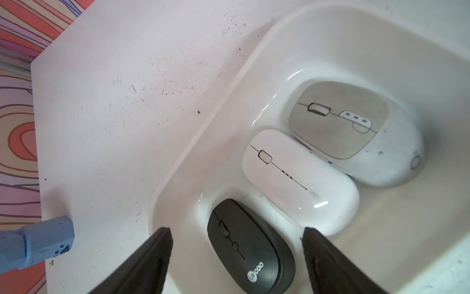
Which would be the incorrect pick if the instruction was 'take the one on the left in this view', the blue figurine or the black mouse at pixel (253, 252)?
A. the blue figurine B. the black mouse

B

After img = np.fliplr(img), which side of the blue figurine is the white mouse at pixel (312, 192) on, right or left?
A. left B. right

A

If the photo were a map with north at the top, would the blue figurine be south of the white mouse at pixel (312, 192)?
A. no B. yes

B

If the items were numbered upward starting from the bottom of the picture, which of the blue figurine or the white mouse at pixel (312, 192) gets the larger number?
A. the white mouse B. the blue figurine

A

